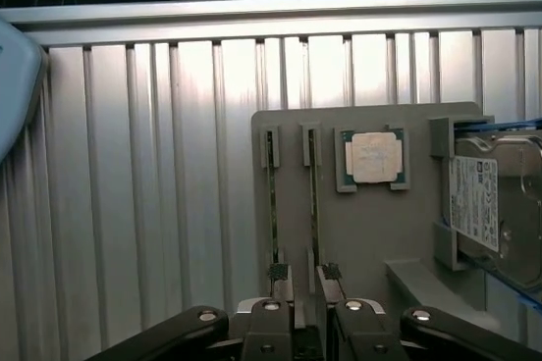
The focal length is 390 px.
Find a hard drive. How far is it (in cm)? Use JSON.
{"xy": [522, 228], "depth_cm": 22.7}
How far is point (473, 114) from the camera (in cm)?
34.8
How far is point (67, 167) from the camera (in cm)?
35.6
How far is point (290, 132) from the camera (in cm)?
34.8
